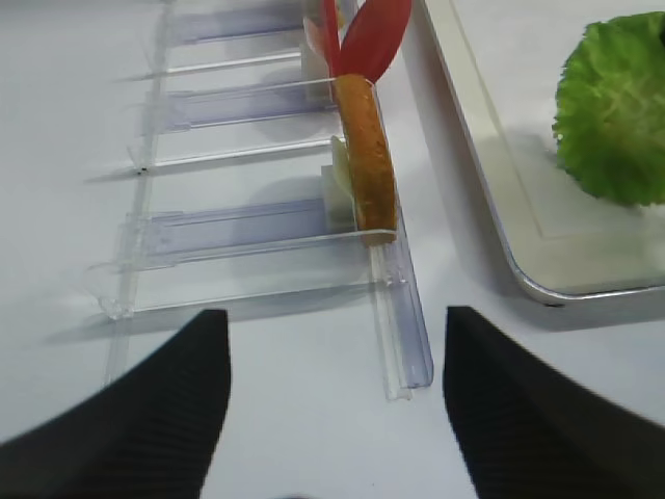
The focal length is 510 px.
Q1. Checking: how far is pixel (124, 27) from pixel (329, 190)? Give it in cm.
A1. 31.6 centimeters

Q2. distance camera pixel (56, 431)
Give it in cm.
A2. 6.8 centimeters

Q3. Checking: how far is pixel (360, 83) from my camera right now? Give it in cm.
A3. 28.4 centimeters

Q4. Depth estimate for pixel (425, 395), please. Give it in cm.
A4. 29.4 centimeters

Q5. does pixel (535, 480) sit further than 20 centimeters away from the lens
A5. no

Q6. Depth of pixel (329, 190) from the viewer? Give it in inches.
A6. 12.9 inches

